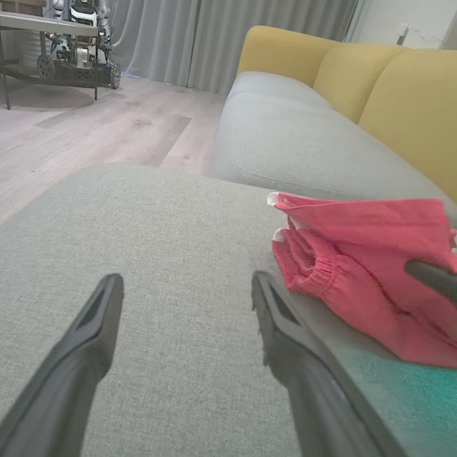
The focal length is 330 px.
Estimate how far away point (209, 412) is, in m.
0.208
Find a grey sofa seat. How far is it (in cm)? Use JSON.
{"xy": [160, 225], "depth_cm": 36.4}
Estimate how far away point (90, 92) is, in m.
2.537
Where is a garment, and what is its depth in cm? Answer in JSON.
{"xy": [346, 245], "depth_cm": 26.3}
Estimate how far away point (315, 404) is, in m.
0.064
